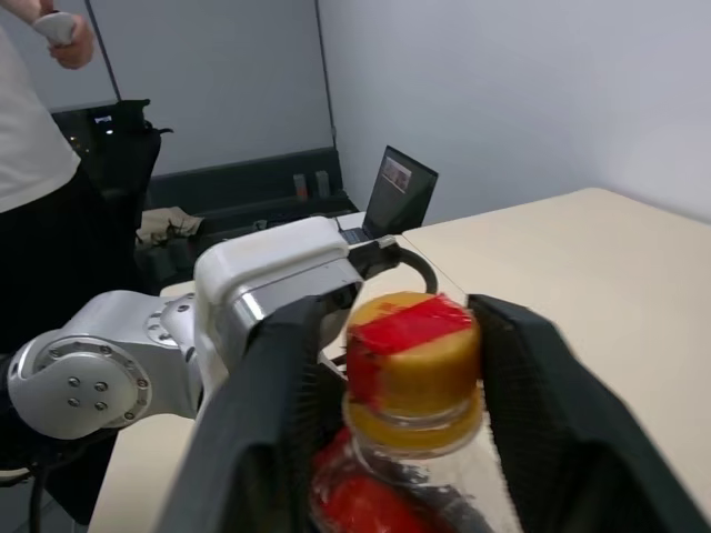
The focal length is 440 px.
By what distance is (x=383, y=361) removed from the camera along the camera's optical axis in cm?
8.7

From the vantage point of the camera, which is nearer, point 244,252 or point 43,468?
point 244,252

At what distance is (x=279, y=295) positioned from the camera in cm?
11.4

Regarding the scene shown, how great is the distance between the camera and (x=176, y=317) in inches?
8.65

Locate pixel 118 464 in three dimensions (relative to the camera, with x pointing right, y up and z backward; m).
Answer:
(-0.193, -0.162, -0.356)

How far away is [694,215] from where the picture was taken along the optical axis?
0.62m

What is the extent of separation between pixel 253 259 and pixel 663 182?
29.27 inches

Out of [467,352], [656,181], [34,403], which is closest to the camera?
[467,352]

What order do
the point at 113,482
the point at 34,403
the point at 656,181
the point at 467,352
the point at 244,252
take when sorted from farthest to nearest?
the point at 656,181, the point at 113,482, the point at 34,403, the point at 244,252, the point at 467,352

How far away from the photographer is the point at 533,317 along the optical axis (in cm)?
8.1

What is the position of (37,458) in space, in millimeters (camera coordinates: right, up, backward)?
(-170, -102, -232)

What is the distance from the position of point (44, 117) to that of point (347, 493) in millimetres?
905

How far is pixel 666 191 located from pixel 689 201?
3.8 cm

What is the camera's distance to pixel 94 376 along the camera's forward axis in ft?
0.68

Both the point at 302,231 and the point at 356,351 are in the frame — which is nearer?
the point at 356,351

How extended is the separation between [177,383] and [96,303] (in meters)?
0.06

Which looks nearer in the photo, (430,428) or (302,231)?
(430,428)

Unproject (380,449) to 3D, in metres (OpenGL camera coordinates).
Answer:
(0.006, -0.039, -0.094)

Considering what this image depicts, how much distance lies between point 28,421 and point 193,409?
8.4 centimetres

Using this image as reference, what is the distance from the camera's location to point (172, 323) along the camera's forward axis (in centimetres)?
21.6

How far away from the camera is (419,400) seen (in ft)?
0.29

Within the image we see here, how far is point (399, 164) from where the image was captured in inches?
35.75

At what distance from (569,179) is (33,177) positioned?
3.117ft
